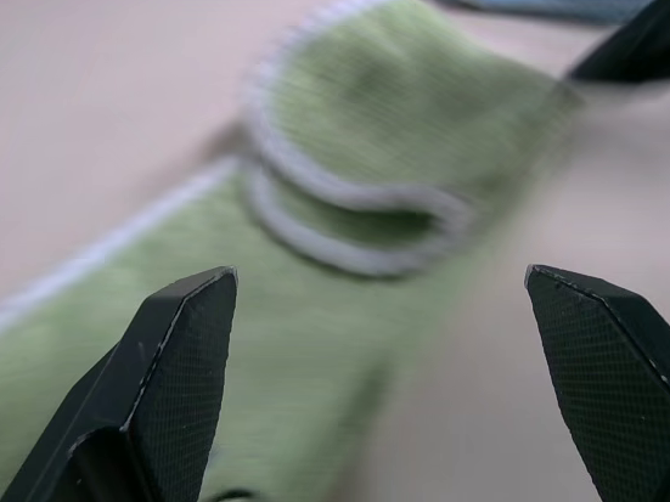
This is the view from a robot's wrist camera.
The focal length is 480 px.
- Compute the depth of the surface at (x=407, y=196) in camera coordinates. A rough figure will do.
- Estimated at 19 cm.
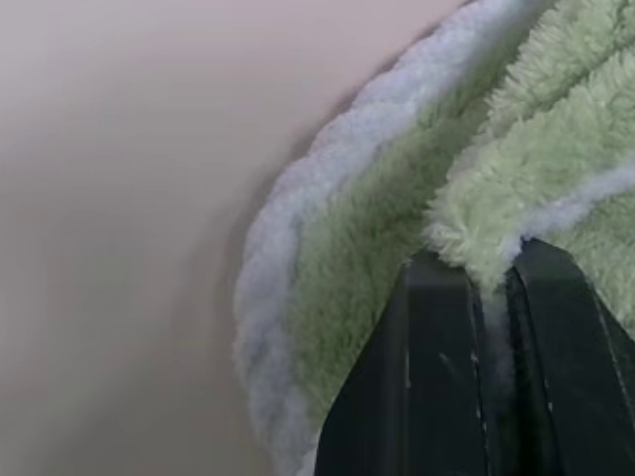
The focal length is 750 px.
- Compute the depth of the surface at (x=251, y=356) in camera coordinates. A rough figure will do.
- Estimated at 10 cm.
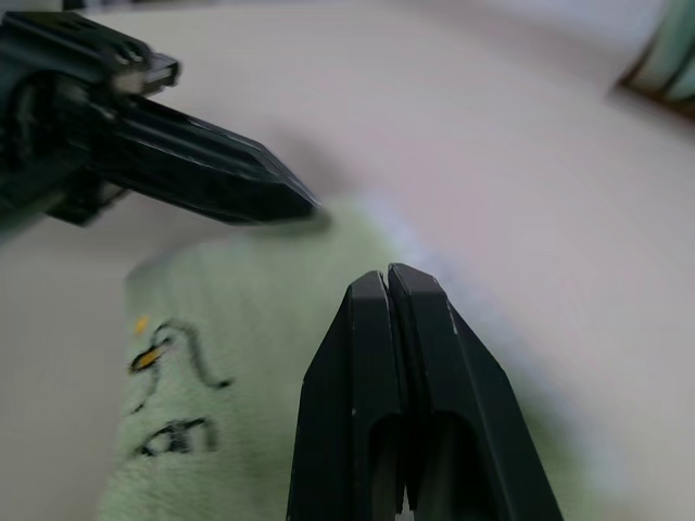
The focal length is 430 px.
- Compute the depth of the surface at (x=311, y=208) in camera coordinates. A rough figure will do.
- Estimated at 15 cm.
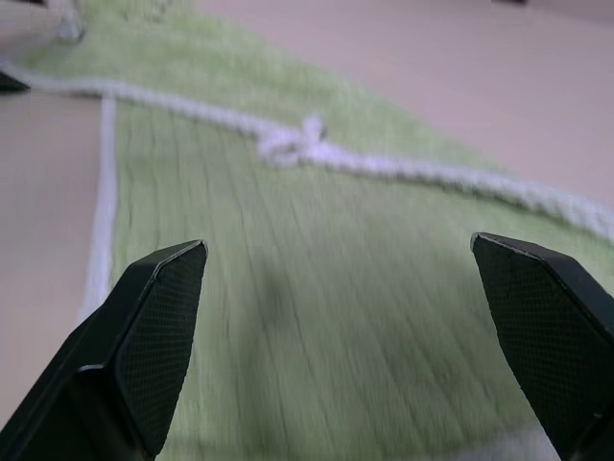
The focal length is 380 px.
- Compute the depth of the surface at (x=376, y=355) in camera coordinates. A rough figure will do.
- Estimated at 13 cm.
